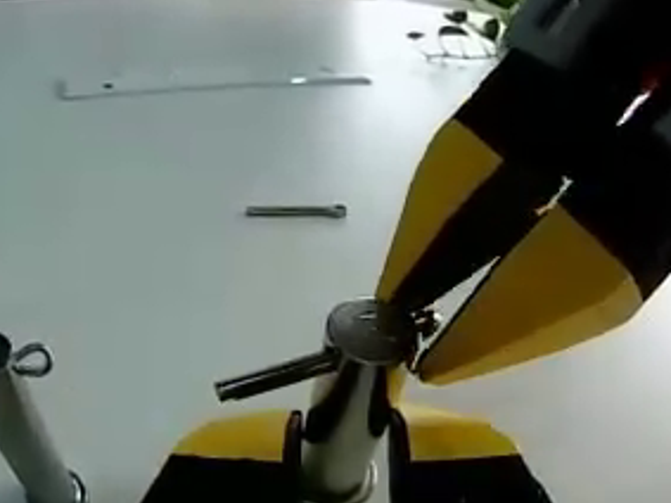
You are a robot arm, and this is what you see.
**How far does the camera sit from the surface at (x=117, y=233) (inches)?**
8.6

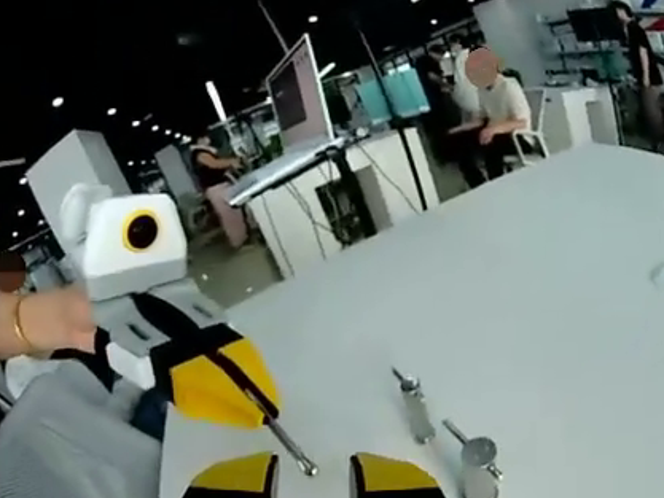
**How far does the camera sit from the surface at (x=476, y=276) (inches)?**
15.7

